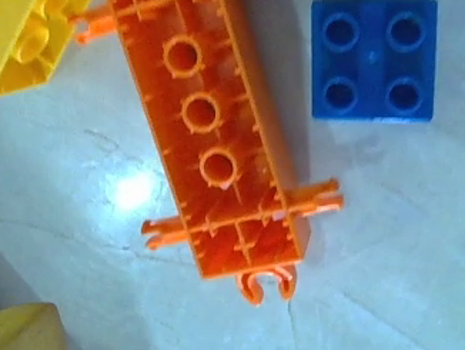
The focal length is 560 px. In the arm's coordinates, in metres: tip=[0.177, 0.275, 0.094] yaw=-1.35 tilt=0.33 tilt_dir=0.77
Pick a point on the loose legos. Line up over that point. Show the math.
Loose legos: at (207, 147)
Going straight down, the gripper lands at: (308, 208)
Offset right in the image: about -0.029 m
Offset up in the image: about 0.016 m
Image right, in the arm's axes = (cos(yaw), sin(yaw)) = (cos(-1.35), sin(-1.35)) = (0.219, -0.976)
Image up, in the arm's axes = (-sin(yaw), cos(yaw)) = (0.976, 0.219)
Move = offset right * image right + offset up * image up = -0.029 * (0.219, -0.976) + 0.016 * (0.976, 0.219) = (0.009, 0.032) m
Target = tip + move = (0.177, 0.275) + (0.009, 0.032) = (0.186, 0.307) m
Length of the move = sqrt(0.009^2 + 0.032^2) = 0.033 m
Already lined up (within 0.02 m)? 0.033 >= 0.02, so no
